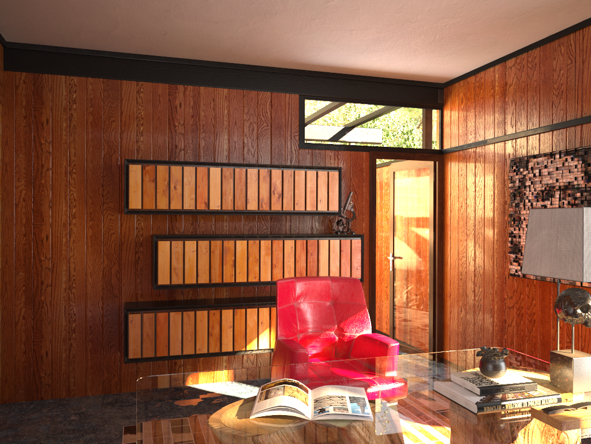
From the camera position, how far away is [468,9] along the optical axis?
3061 mm

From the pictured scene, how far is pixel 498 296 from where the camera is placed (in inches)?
157

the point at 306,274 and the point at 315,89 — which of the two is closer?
the point at 306,274

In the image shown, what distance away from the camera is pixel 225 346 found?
381 centimetres

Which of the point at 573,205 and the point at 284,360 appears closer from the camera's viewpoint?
the point at 284,360

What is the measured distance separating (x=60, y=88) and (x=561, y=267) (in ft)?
11.4

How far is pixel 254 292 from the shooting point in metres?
4.20

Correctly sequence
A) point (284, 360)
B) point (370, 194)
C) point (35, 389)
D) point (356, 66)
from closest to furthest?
point (284, 360) → point (35, 389) → point (356, 66) → point (370, 194)

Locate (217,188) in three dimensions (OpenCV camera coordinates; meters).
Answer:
(-0.58, -0.25, 3.79)

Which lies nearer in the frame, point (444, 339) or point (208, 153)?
point (208, 153)

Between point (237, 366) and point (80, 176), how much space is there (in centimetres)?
192

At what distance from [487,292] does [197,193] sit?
2.43m

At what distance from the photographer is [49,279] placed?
3.75m

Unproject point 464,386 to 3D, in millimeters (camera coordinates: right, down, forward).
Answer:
(649, 629, 1962)

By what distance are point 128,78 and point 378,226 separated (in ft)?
10.7

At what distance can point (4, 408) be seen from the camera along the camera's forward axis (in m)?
3.57

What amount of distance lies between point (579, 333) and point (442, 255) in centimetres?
157

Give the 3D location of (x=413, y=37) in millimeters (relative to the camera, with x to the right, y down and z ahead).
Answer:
(813, -1270, 3525)

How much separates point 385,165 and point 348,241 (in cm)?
194

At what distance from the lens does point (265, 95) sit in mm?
4222

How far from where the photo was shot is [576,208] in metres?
1.92

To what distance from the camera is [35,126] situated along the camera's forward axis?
3715mm

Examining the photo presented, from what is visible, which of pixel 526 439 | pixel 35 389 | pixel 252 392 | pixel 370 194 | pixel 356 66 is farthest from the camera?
pixel 370 194
